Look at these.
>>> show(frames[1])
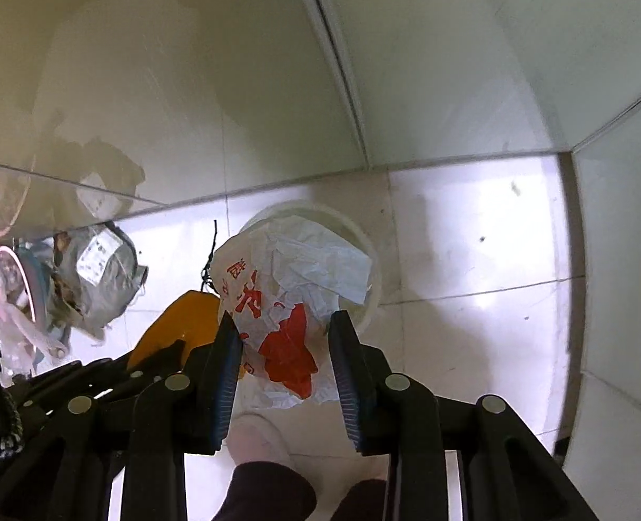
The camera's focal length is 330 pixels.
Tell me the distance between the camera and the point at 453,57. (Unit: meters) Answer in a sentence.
The camera is 0.163 metres from the point at 453,57.
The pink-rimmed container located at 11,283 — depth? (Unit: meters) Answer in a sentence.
I'd say 0.535 metres.
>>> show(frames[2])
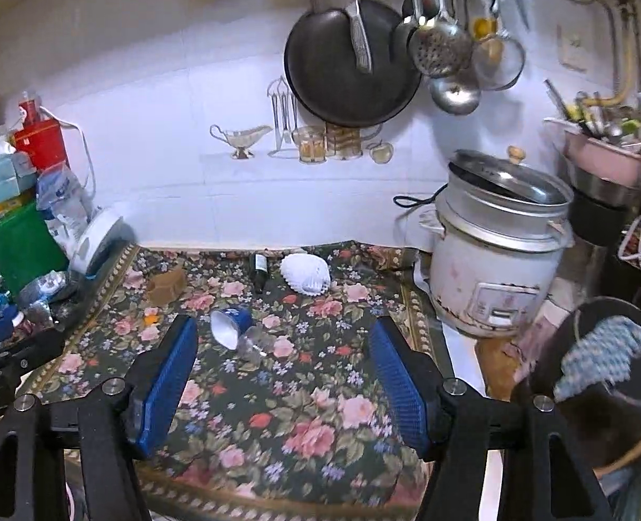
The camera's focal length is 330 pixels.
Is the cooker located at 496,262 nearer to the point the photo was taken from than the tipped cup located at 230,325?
Yes
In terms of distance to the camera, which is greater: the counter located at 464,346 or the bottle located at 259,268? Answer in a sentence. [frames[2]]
The bottle is further.
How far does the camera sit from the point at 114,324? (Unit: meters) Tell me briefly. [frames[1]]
Looks like 0.636 metres.
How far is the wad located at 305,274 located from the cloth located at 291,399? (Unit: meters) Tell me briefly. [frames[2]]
Best guess: 0.256 metres.
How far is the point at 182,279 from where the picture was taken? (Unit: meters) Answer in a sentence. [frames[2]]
It's about 0.652 metres away.
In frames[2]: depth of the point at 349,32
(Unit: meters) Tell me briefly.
Roughly 0.401 metres.
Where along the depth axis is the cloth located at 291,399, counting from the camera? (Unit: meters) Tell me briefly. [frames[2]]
Estimated at 0.433 metres.
